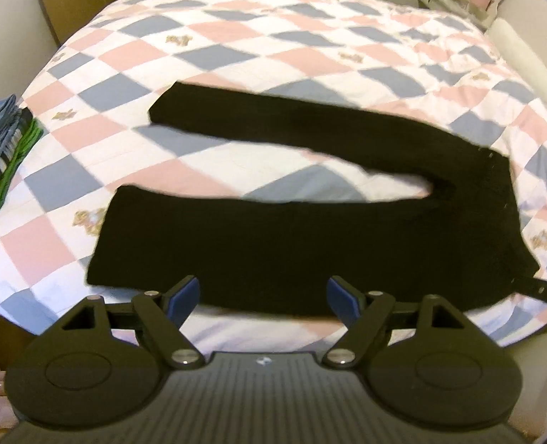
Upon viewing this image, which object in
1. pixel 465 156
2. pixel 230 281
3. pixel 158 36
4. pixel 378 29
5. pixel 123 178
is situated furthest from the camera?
pixel 378 29

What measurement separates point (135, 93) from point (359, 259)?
0.571 m

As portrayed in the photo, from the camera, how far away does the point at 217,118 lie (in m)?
0.459

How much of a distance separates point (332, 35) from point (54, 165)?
31.88 inches

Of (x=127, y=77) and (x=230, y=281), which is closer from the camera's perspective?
(x=230, y=281)

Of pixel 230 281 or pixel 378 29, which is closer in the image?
pixel 230 281

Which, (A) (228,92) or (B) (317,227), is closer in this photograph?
(B) (317,227)

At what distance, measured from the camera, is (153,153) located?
0.416 meters

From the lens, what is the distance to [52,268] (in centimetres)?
29.8

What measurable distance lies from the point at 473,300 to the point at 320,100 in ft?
1.620

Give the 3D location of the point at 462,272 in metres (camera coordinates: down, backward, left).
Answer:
(0.085, -0.355, -0.314)

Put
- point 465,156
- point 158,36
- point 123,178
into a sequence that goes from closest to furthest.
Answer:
point 123,178 → point 465,156 → point 158,36

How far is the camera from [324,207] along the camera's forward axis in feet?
1.255

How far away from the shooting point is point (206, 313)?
12.49 inches

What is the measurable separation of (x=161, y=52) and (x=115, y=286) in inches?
23.10

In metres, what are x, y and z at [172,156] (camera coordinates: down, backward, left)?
(-0.110, -0.417, 0.171)

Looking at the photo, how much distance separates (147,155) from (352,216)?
13.76 inches

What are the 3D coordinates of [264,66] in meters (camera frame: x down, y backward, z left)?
(-0.365, -0.549, 0.018)

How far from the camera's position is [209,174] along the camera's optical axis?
408mm

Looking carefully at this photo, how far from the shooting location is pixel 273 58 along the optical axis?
1.848ft

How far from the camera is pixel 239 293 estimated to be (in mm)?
323

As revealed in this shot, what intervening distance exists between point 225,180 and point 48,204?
332mm

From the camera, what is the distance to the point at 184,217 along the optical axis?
1.179 ft
